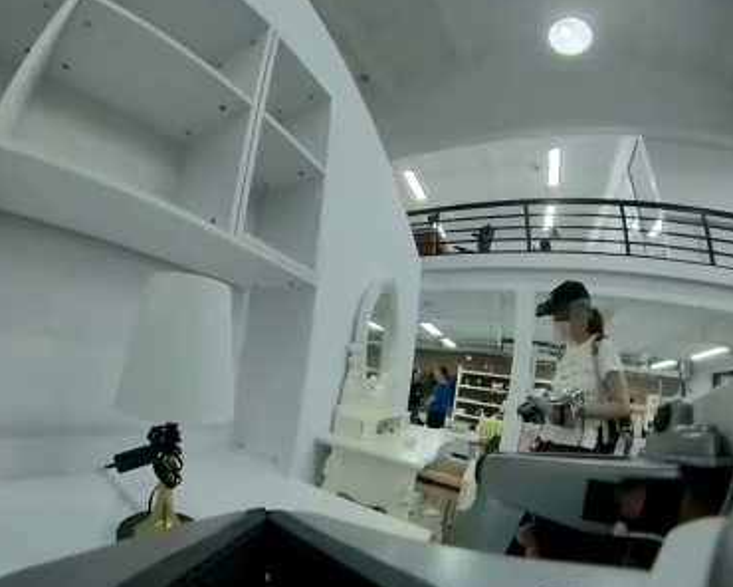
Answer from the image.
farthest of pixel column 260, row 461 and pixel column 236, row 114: Pixel column 260, row 461
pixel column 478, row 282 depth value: 445.8 centimeters
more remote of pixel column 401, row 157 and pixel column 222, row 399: Pixel column 401, row 157
